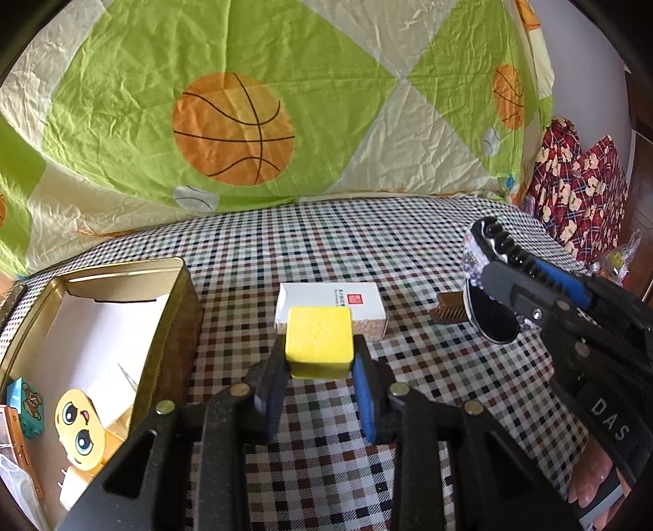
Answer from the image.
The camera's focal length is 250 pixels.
- the yellow cube seen at (318, 334) grasp width: 2.9 cm.
- direct distance the white box seen at (361, 297)–the yellow cube seen at (318, 334): 8.1 cm.
- closest between the white box seen at (361, 297) and the yellow cube seen at (318, 334): The yellow cube.
